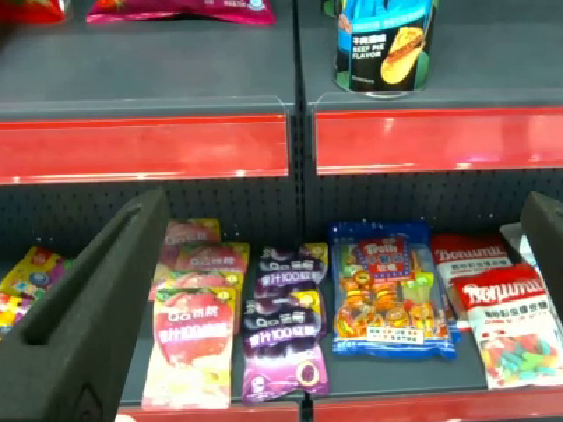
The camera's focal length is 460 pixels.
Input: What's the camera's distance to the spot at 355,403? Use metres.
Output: 0.562 m
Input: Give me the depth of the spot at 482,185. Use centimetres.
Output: 71.5 cm
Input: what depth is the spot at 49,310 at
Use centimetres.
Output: 8.8 cm
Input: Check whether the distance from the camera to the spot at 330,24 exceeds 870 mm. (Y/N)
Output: N
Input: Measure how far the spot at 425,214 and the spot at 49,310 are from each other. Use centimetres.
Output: 72.1 cm
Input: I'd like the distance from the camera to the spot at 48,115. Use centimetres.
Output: 30.0 cm
